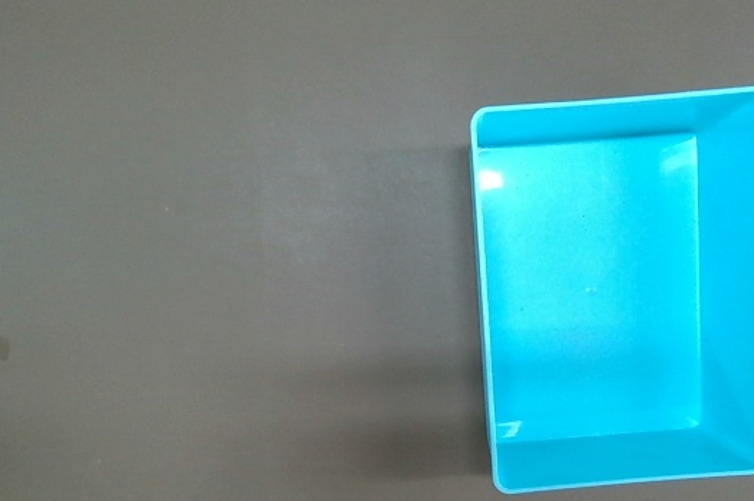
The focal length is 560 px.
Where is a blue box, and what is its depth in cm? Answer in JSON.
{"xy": [737, 269], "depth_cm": 49.6}
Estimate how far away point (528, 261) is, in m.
0.551
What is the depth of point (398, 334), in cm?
55.7
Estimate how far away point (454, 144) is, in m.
0.536
